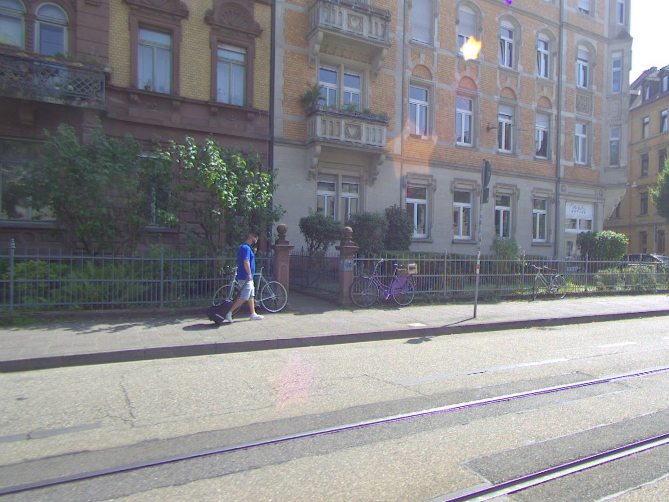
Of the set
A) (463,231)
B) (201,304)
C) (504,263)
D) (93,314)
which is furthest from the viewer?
(463,231)

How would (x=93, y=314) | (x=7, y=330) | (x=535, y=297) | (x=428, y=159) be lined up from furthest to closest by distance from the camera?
(x=428, y=159)
(x=535, y=297)
(x=93, y=314)
(x=7, y=330)

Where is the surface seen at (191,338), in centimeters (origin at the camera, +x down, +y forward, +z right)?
(137, 787, -230)

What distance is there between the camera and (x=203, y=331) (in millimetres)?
8506

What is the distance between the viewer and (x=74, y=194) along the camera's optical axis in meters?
10.9

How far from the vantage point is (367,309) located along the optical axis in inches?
423

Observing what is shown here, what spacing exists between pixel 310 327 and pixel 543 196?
18537mm

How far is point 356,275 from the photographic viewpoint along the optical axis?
456 inches

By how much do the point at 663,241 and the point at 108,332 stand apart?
4664 cm

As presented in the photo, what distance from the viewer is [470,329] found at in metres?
9.67

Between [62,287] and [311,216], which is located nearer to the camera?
[62,287]

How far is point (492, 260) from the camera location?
48.4ft

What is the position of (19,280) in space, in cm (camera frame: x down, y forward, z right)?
(54, 953, -596)

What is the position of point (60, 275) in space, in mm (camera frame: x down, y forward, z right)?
(457, 9872, -5406)

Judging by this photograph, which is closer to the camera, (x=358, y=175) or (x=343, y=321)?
(x=343, y=321)

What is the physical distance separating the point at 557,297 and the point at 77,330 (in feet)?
40.1

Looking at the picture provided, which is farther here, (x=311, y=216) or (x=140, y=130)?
(x=140, y=130)

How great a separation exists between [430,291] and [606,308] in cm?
468

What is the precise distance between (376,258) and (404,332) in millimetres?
4130

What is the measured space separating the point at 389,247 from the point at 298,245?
3457 mm

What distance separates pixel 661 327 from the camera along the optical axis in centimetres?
933

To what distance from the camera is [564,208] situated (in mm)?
23654

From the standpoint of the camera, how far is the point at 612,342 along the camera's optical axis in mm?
7815
